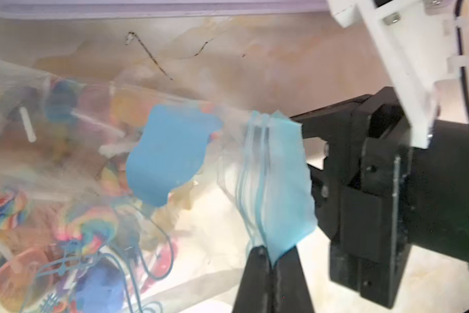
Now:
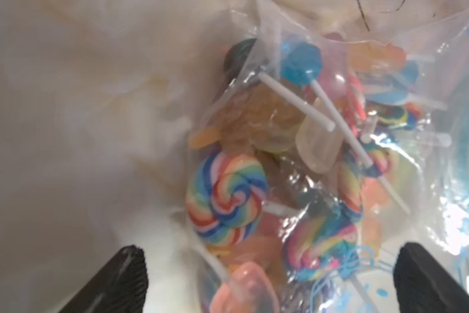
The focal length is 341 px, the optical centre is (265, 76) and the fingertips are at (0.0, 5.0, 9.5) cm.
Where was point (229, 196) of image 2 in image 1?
[3, 193]
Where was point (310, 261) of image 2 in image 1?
[71, 234]
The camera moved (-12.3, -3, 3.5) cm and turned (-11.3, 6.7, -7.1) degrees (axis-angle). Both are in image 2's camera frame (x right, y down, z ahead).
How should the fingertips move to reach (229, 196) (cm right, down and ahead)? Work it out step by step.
Match in image 1: (3, 193)
Lens distortion: small
Corrected for the turn = (3, 193) rotated by (11.3, -6.7, 7.1) degrees = (-64, 93)
Disparity in x = -64 - 229 = -293 px
Pixels from centre = -64 - 265 = -329 px
Depth = (focal length * move right - pixels from centre * move ahead) / disparity = (341 * (-12.3) - (-329) * 3.5) / (-293) = (-4194.3 - (-1151.5)) / (-293) = -3042.8 / (-293) = 10.4 cm
Right of the camera ~ -1.1 cm
Down from the camera ~ 3.4 cm
From the fingertips = (right, down, depth) - fingertips = (-1.1, 3.4, 10.4) - (0.0, 5.0, 9.5) = (-1.1, -1.6, 0.9) cm
Between the fingers? no
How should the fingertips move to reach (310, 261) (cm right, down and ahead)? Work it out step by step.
Match in image 1: (71, 234)
Lens distortion: small
Corrected for the turn = (71, 234) rotated by (11.3, -6.7, 7.1) degrees = (14, 140)
Disparity in x = 14 - 310 = -296 px
Pixels from centre = 14 - 265 = -251 px
Depth = (focal length * move right - pixels from centre * move ahead) / disparity = (341 * (-12.3) - (-251) * 3.5) / (-296) = (-4194.3 - (-878.5)) / (-296) = -3315.8 / (-296) = 11.2 cm
Right of the camera ~ 1.5 cm
Down from the camera ~ 5.7 cm
From the fingertips = (right, down, depth) - fingertips = (1.5, 5.7, 11.2) - (0.0, 5.0, 9.5) = (1.5, 0.7, 1.7) cm
Between the fingers? maybe
